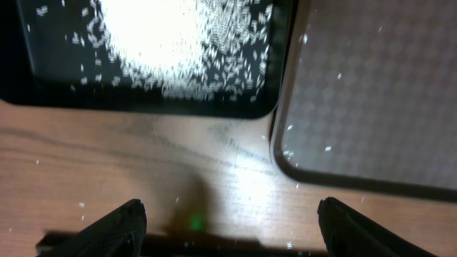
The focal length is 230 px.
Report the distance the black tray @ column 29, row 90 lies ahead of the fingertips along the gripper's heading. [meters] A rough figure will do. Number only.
0.17

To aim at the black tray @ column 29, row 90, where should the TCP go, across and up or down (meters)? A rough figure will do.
0.21 to the left, 0.00 up

